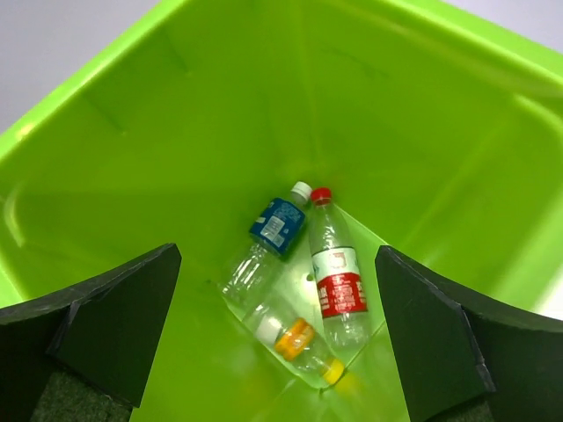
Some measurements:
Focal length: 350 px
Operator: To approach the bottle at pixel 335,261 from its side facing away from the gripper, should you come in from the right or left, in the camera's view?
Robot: Right
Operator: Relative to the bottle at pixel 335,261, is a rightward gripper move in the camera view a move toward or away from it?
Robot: Toward
